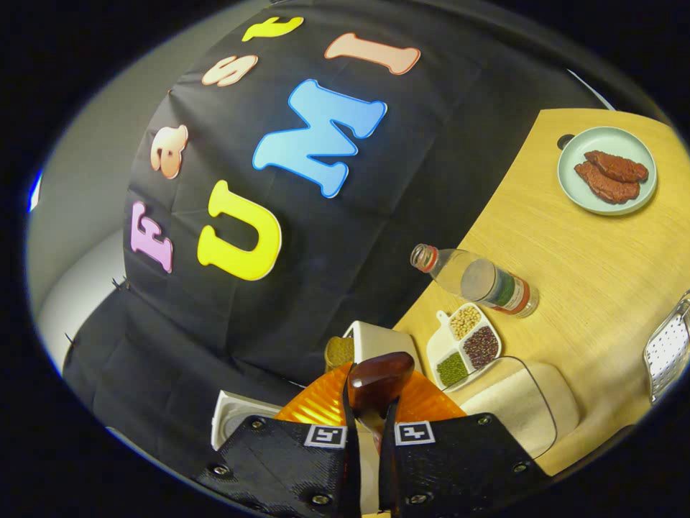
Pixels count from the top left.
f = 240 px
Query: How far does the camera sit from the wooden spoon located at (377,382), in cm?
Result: 8 centimetres
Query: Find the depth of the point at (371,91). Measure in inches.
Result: 20 inches
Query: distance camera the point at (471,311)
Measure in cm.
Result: 41 centimetres
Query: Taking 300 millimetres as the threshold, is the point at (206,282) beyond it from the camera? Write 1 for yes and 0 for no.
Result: 1
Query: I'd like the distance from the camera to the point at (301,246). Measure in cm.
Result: 76 centimetres
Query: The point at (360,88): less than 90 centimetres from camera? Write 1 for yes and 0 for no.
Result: 1
